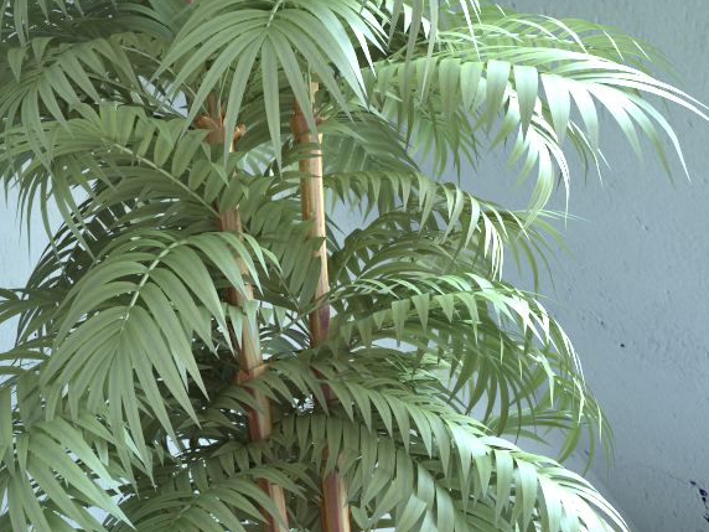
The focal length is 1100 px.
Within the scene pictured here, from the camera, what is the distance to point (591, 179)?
6.97 feet

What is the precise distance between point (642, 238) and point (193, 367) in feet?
4.78

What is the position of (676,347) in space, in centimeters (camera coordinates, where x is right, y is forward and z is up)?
(68, 234, -17)

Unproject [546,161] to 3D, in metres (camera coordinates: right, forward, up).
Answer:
(0.17, 0.96, 0.09)

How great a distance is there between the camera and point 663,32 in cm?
178

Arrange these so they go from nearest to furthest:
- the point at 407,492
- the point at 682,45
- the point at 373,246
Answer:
the point at 407,492, the point at 373,246, the point at 682,45

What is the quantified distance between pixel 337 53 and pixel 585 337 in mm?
1844

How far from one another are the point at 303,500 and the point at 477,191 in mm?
1318

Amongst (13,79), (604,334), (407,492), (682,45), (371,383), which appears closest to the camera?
(13,79)

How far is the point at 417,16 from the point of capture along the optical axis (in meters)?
0.74

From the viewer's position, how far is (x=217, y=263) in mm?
939

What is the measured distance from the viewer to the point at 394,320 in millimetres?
1020

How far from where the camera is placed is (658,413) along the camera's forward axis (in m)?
2.56

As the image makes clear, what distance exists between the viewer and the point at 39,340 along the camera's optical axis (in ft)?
3.25

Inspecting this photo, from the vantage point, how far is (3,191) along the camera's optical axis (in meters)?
2.10

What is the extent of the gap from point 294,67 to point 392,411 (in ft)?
1.47

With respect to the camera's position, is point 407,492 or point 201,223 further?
point 201,223

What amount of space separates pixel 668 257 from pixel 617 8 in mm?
567

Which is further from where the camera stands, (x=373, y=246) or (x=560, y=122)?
(x=373, y=246)

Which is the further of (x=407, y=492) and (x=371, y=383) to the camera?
(x=371, y=383)

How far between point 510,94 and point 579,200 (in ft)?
3.97

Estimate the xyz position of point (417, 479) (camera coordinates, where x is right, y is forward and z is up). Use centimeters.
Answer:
(6, 108, -21)

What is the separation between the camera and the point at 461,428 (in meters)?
1.02
